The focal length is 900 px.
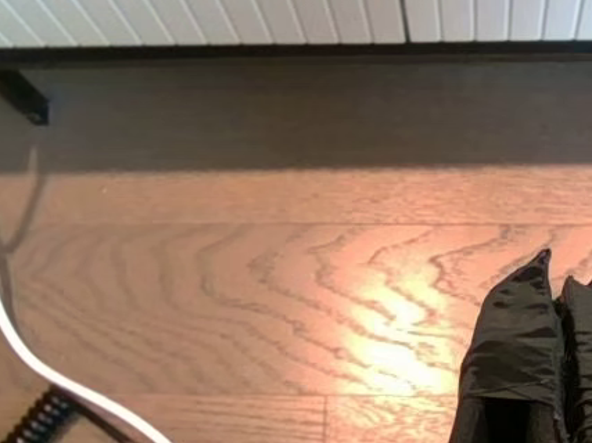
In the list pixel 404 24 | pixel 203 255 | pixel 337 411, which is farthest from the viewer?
pixel 203 255

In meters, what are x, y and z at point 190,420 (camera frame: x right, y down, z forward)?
(-0.073, 0.141, 0.657)

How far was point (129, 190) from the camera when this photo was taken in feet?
2.378

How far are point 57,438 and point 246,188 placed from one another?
225 millimetres

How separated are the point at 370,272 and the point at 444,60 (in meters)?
0.177

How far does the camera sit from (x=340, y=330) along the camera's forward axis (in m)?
0.661

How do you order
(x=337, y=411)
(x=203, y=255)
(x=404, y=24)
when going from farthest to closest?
(x=203, y=255) → (x=337, y=411) → (x=404, y=24)

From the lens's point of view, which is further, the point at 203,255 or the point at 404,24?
the point at 203,255

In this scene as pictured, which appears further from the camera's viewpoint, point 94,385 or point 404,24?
point 94,385

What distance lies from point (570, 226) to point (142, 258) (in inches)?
12.48

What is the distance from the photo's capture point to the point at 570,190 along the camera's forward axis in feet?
2.186

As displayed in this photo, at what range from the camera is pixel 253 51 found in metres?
0.738

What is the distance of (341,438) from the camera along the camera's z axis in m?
0.634

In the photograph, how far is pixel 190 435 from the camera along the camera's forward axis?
654 mm

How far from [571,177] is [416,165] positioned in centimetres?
11.7

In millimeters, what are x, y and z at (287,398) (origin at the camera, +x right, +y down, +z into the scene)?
(-5, 126, 651)

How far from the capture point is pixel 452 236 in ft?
2.201

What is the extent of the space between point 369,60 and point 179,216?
18.7cm

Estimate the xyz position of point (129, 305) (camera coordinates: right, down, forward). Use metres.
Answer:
(-0.118, 0.063, 0.694)

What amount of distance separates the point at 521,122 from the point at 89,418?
1.255ft

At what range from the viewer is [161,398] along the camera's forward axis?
0.666m

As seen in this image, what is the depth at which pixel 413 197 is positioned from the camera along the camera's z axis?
0.686 meters
